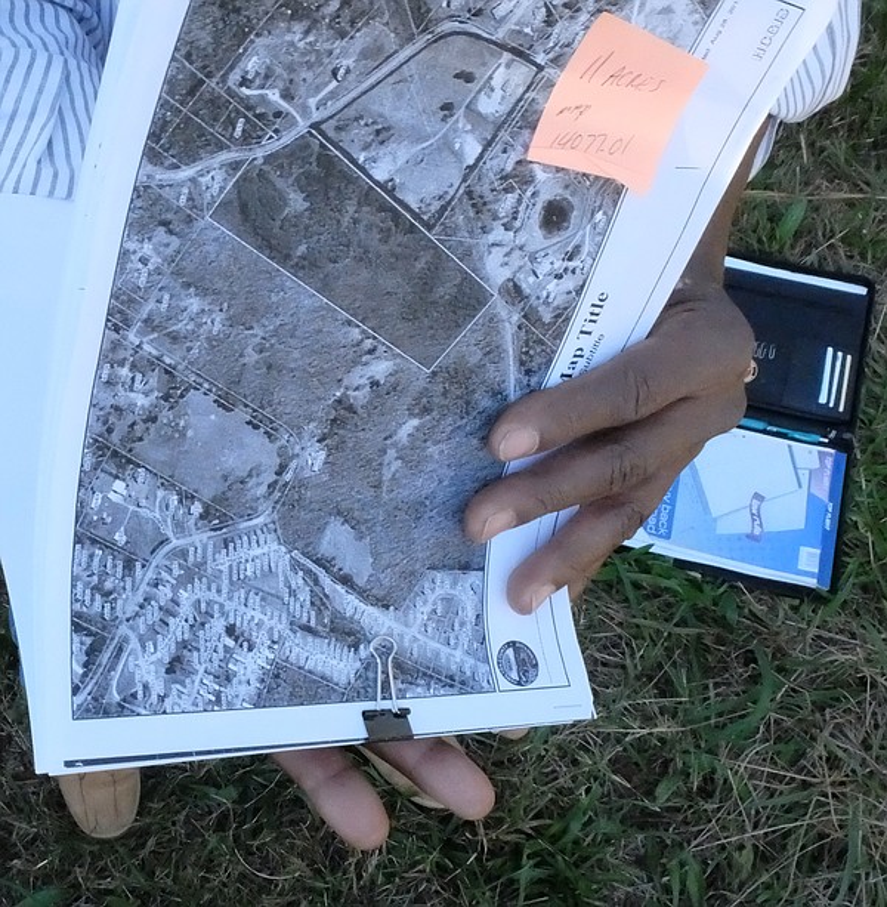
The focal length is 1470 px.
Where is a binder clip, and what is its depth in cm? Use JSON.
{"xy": [380, 715], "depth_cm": 73.5}
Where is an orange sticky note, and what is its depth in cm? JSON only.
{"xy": [617, 104], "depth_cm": 66.7}
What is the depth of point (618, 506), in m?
0.796
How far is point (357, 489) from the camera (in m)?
0.712
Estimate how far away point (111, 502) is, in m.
0.671
